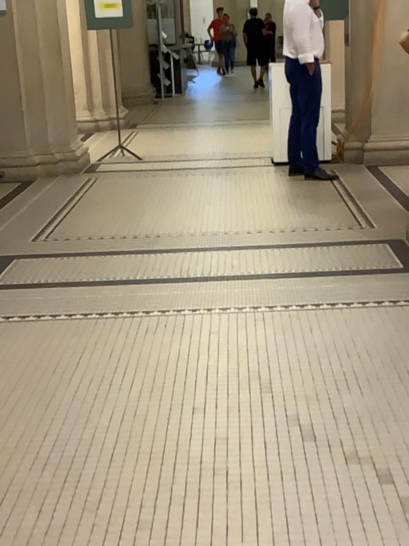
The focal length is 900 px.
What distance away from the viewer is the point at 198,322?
14.8 feet

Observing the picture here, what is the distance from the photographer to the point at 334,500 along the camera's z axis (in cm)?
279

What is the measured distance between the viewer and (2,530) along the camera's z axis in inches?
107

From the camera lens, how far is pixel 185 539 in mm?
2626

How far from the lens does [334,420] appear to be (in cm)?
335

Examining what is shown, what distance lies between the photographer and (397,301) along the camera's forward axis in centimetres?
463

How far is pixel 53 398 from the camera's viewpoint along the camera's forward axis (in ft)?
12.0

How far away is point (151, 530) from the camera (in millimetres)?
2678
